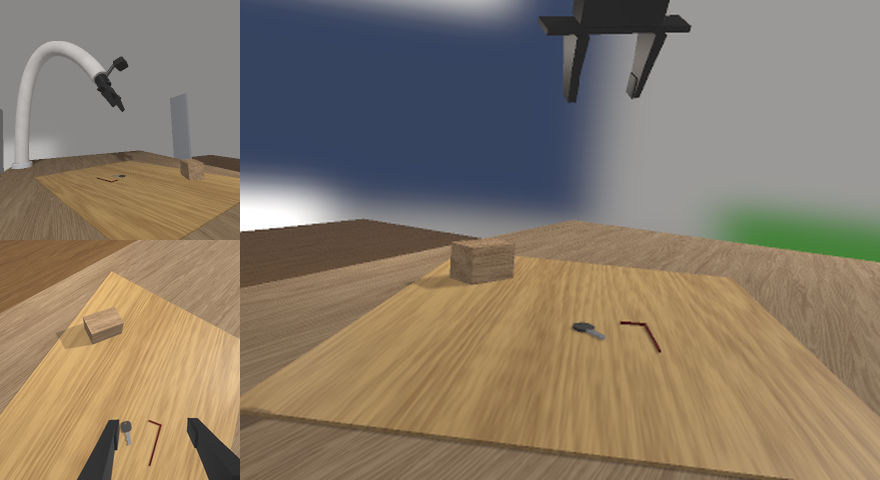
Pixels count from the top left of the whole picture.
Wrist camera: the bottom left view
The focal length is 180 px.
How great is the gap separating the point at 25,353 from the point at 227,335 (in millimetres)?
487

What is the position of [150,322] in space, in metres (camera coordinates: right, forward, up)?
(0.078, 0.447, 0.093)

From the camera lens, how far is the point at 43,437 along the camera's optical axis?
34.0 centimetres

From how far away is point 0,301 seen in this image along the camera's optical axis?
4.413 ft

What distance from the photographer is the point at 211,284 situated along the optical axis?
0.520 meters

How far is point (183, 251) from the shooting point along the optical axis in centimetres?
55.7

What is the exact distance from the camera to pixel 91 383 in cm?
38.1

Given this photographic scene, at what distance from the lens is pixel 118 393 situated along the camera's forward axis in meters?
0.378

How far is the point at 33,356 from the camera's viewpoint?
39.3 cm

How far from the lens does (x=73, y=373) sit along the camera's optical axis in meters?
0.385

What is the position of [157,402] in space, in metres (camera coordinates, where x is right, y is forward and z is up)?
(0.082, 0.378, -0.091)

